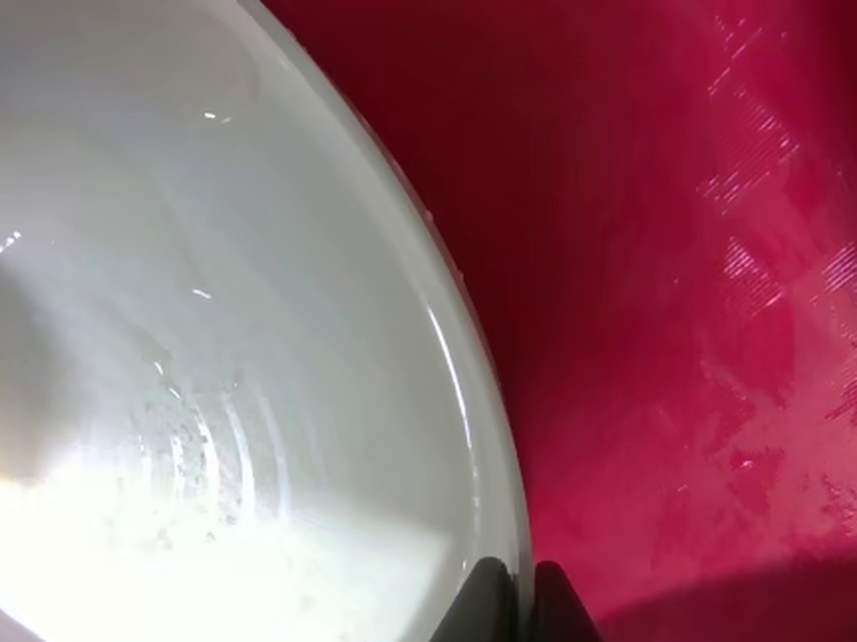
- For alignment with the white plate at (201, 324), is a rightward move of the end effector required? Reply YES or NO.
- NO.
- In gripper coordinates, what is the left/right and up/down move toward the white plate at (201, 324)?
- It's 51 mm to the left and 32 mm up.
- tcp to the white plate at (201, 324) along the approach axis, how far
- 24 mm more.
